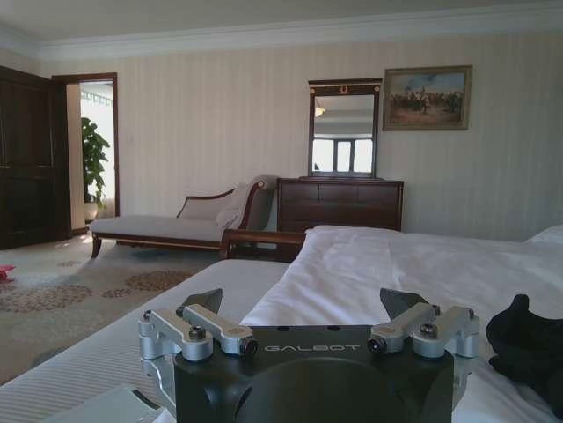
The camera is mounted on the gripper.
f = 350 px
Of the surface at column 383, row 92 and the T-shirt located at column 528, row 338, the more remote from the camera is the surface at column 383, row 92.
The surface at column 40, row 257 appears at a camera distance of 3.49 m.
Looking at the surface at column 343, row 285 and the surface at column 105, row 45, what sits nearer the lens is the surface at column 343, row 285.
